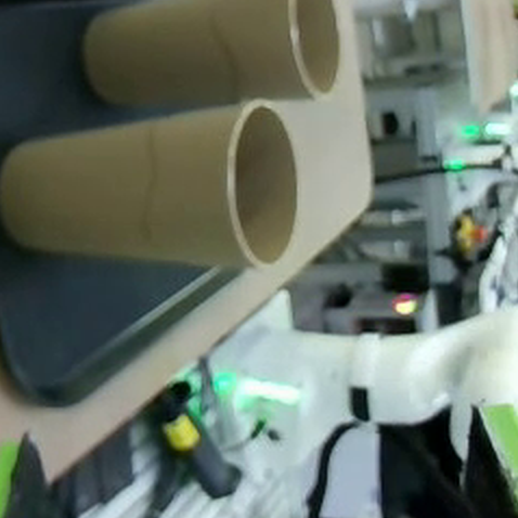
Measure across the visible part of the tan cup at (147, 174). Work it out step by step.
Actual size: about 7.0 cm
Edge pixels: (147, 122), (147, 259)
Size in pixels = 259 - 122 = 137 px
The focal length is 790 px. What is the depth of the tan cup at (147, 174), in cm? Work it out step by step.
Distance from the camera = focal length * actual size / size in pixels = 790 * 7.0 / 137 = 40.4 cm
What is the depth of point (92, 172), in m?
0.41
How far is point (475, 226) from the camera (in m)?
2.37
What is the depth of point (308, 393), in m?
0.94
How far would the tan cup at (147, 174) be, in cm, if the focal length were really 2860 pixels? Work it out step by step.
Distance from the camera = focal length * actual size / size in pixels = 2860 * 7.0 / 137 = 146.1 cm
